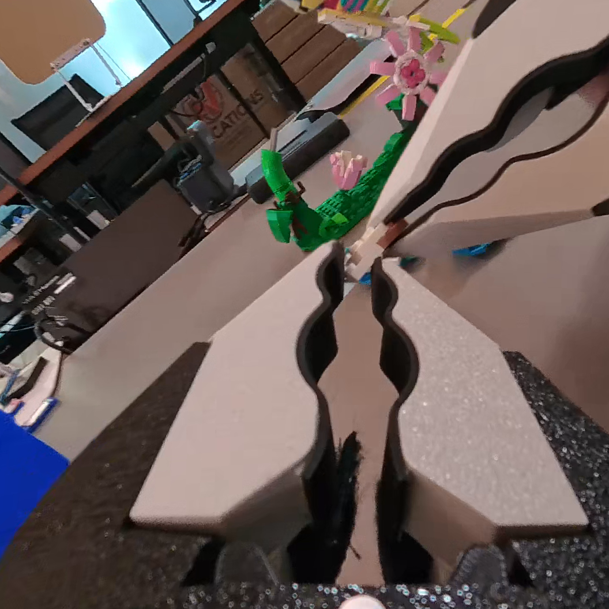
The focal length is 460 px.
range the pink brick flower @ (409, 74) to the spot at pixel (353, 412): 25 cm.
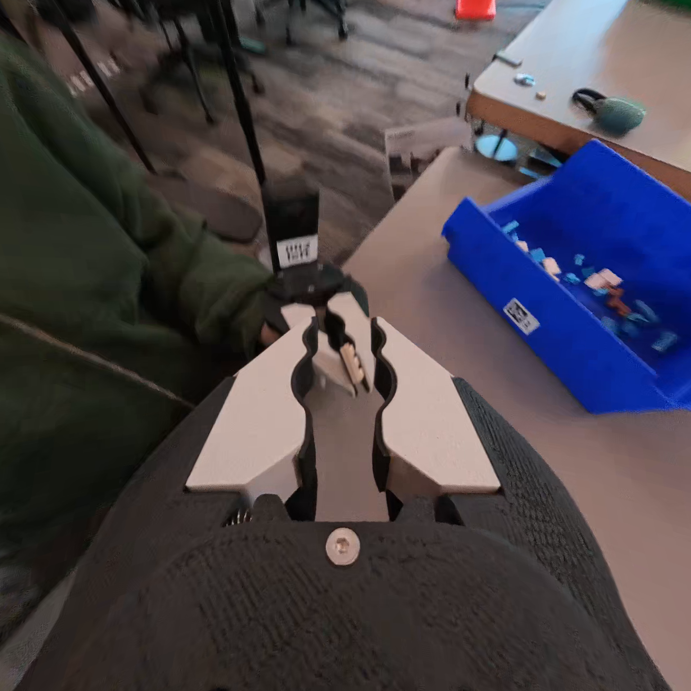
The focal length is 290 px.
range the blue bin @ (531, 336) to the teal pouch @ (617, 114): 34 cm.
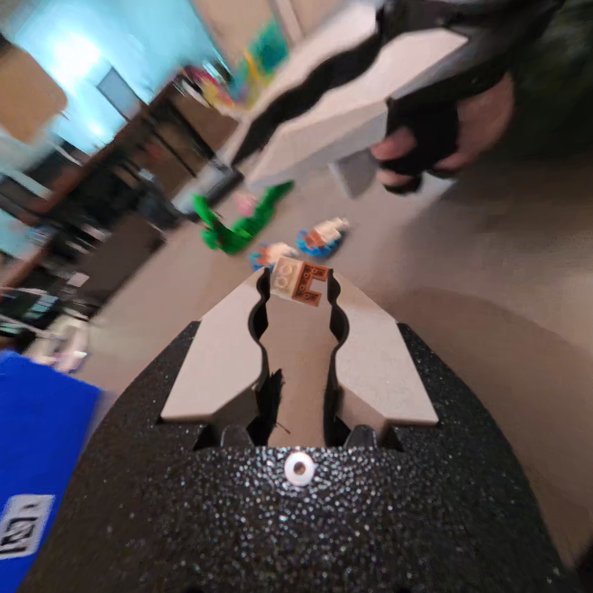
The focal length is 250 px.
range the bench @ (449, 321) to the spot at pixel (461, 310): 1 cm.
